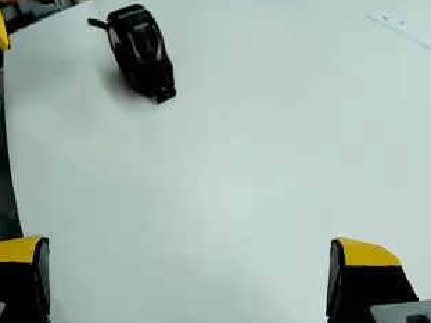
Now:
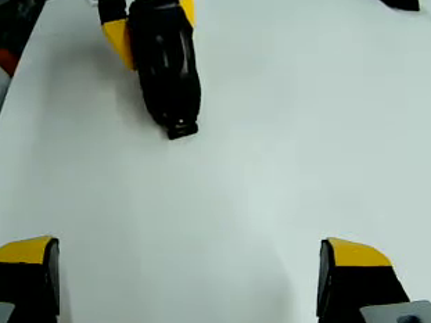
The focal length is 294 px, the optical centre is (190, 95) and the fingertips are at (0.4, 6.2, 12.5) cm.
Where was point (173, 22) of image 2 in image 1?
[142, 20]
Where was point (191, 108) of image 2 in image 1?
[168, 79]
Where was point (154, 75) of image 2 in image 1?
[140, 60]
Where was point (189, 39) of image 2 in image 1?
[158, 30]
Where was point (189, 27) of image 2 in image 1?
[154, 21]
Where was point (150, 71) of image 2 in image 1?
[136, 57]
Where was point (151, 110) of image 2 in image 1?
[138, 89]
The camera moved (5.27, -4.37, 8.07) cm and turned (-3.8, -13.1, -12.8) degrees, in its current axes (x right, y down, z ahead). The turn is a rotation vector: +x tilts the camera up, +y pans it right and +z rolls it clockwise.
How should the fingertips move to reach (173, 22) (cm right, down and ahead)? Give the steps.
Same point in image 1: (142, 20)
Lens distortion: small
With the camera's turn undone = (142, 20) rotated by (3.8, 13.1, 12.8) degrees = (229, -2)
Parallax in x = 229 - 173 = 56 px
Pixels from centre = 229 - 190 = 39 px
Depth = (focal length * move right - pixels from centre * move ahead) / parallax = (294 * 5.27 - 39 * 8.07) / 56 = (1549.38 - 314.73) / 56 = 1234.65 / 56 = 22.0 cm
Right of the camera = (x - centre x) * depth / focal length = (173 - 190) * 22.0 / 294 = -1.3 cm
Down from the camera = (y - centre y) * depth / focal length = (22 - 95) * 22.0 / 294 = -5.5 cm
From the fingertips = (right, down, depth) - fingertips = (-1.3, -5.5, 22.0) - (0.4, 6.2, 12.5) = (-1.7, -11.7, 9.5) cm
If I closed now, would that point be between the fingertips? no
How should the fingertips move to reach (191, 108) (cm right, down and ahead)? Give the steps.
Same point in image 1: (168, 79)
Lens distortion: small
With the camera's turn undone = (168, 79) rotated by (3.8, 13.1, 12.8) degrees = (242, 62)
Parallax in x = 242 - 191 = 51 px
Pixels from centre = 242 - 190 = 52 px
Depth = (focal length * move right - pixels from centre * move ahead) / parallax = (294 * 5.27 - 52 * 8.07) / 51 = (1549.38 - 419.64) / 51 = 1129.74 / 51 = 22.2 cm
Right of the camera = (x - centre x) * depth / focal length = (191 - 190) * 22.2 / 294 = 0.1 cm
Down from the camera = (y - centre y) * depth / focal length = (108 - 95) * 22.2 / 294 = 1.0 cm
From the fingertips = (right, down, depth) - fingertips = (0.1, 1.0, 22.2) - (0.4, 6.2, 12.5) = (-0.3, -5.2, 9.7) cm
If I closed now, would that point be between the fingertips? no
